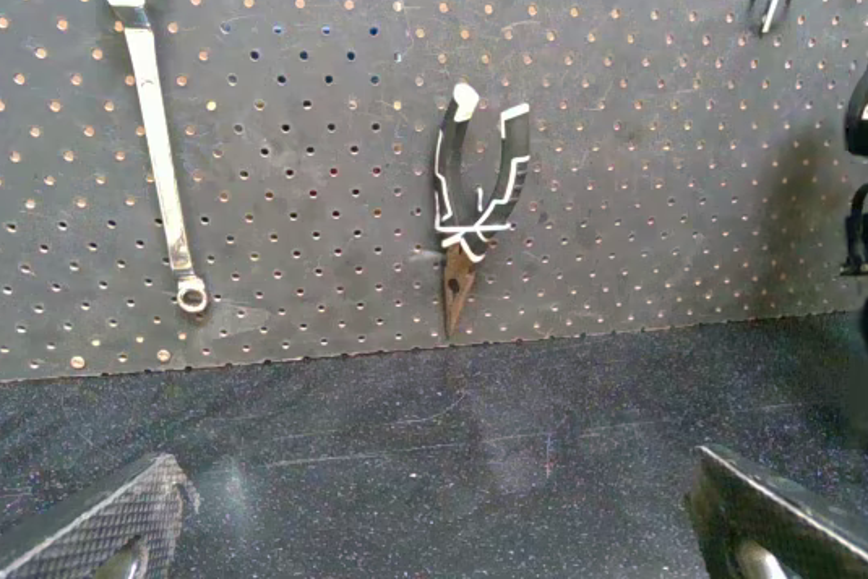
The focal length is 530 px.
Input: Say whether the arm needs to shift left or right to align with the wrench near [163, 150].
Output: From what I can see, left.
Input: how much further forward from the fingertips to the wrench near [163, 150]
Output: The wrench near [163, 150] is 20.7 centimeters ahead.
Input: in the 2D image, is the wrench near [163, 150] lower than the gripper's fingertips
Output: No.
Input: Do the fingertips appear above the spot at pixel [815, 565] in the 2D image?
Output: Yes.
